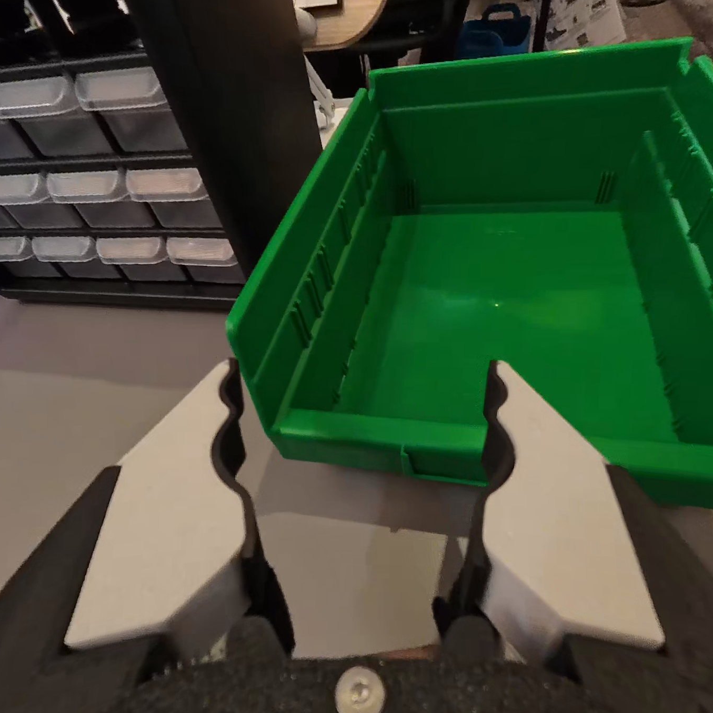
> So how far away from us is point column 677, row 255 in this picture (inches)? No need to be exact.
About 10 in.
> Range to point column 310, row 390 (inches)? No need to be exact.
Estimated at 9 in.
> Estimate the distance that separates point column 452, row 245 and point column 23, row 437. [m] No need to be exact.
Approximately 0.34 m.
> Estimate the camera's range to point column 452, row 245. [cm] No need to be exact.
35 cm or so.
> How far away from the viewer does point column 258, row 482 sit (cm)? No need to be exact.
Somewhere near 23 cm.
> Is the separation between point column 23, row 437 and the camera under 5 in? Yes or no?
No.
